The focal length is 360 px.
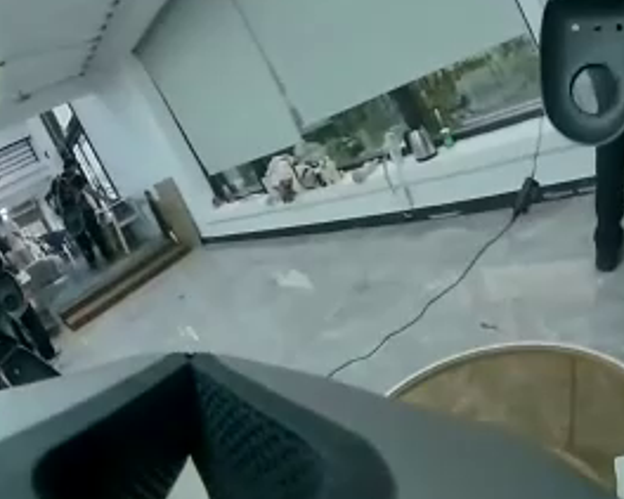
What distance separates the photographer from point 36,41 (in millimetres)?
2286

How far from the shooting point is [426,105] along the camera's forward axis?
2.245m

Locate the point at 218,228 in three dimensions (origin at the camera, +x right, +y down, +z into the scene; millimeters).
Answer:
(-1065, -232, 4062)

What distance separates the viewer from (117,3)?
2591mm

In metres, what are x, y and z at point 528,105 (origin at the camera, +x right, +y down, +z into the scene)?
(1.276, -0.752, 1.927)

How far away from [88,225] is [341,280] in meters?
3.514

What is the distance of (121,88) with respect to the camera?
3604 mm

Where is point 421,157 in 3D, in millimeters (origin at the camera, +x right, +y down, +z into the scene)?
(724, -569, 2326)

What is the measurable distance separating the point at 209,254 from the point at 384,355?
283.8 cm

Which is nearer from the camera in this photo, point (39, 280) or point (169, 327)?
point (169, 327)

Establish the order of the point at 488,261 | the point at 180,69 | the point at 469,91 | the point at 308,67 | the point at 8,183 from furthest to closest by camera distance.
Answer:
the point at 8,183 > the point at 180,69 > the point at 308,67 > the point at 469,91 > the point at 488,261

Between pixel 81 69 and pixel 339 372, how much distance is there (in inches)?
174.08

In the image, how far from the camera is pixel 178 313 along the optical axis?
2.874 meters

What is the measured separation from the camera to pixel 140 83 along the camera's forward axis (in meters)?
3.431

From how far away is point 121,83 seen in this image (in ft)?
11.602

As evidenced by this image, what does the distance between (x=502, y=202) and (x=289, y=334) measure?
1.427 m

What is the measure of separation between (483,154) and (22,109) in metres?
4.569

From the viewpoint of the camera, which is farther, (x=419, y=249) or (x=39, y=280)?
(x=39, y=280)

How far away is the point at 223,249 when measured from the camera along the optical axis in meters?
3.938

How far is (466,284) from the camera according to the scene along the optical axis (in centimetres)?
174.4

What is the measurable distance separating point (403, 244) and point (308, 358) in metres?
0.983

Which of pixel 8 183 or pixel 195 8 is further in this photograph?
pixel 8 183

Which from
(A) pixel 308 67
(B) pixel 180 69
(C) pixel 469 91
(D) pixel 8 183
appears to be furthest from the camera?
(D) pixel 8 183
